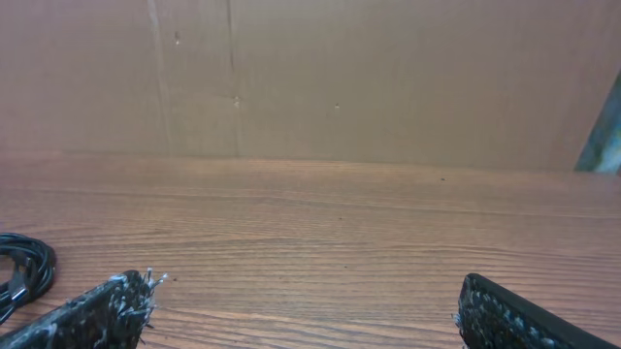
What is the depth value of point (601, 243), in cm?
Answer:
39.5
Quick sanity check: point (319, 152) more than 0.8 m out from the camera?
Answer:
No.
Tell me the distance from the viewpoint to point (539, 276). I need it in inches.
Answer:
13.5
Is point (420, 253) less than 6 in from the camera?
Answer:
No.
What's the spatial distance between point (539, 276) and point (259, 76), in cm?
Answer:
50.5
